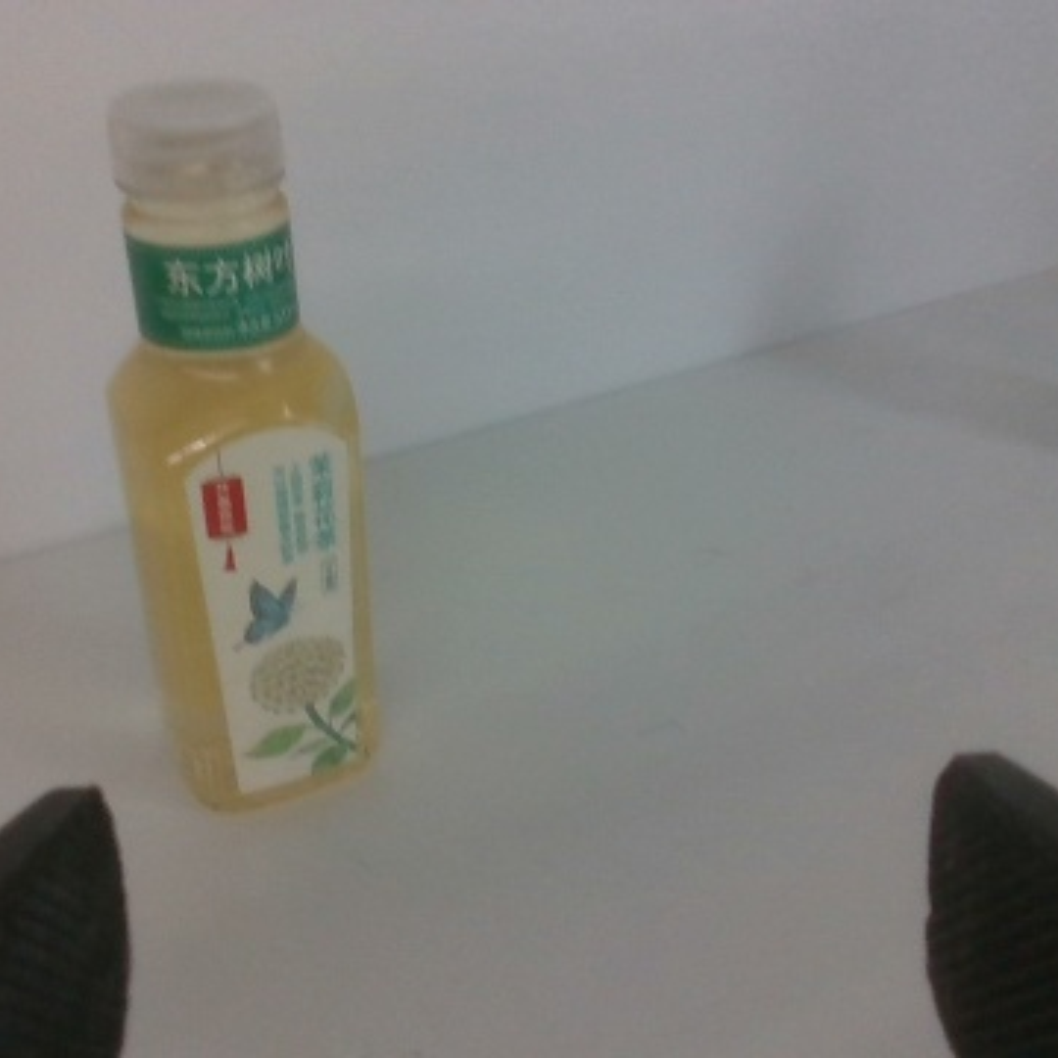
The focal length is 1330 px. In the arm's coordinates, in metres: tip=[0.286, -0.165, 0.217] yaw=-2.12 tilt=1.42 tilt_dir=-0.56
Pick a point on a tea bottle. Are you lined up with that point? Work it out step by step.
Tea bottle: at (251, 474)
Where the gripper would land if lowered vertically: below the image
Gap right in the image ≈ -0.062 m
Gap up in the image ≈ 0.214 m
Image right, in the arm's axes = (cos(yaw), sin(yaw)) = (cos(-2.12), sin(-2.12)) = (-0.522, -0.853)
Image up, in the arm's axes = (-sin(yaw), cos(yaw)) = (0.853, -0.522)
Move = gap right × image right + gap up × image up = -0.062 × (-0.522, -0.853) + 0.214 × (0.853, -0.522) = (0.215, -0.059) m
New position = tip + move = (0.286, -0.165) + (0.215, -0.059) = (0.501, -0.224) m
Length of the move = √(0.215² + (-0.059)²) = 0.223 m
Lined up (within 0.02 m)? 0.223 ≥ 0.02, so no
